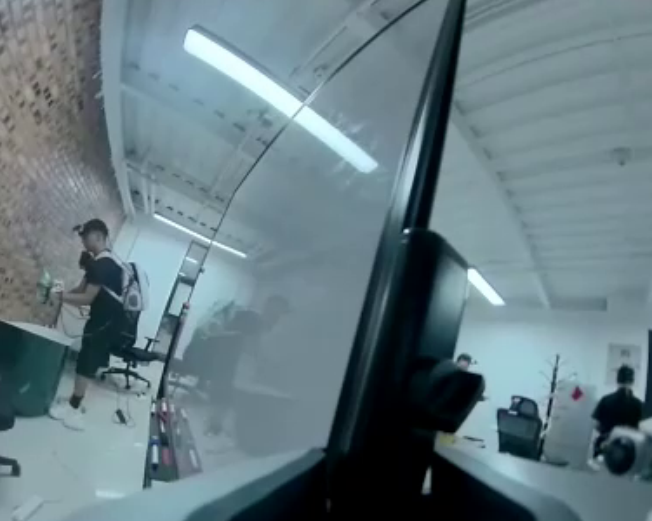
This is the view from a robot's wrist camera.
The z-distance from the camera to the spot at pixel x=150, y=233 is 3585 millimeters.
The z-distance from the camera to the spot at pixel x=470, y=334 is 3132 millimeters.
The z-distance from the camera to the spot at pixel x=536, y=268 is 2170 millimeters.
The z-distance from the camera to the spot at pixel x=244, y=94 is 1830 millimeters.
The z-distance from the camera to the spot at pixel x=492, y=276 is 2864 millimeters.
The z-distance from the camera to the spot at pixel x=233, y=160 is 2471 millimeters.
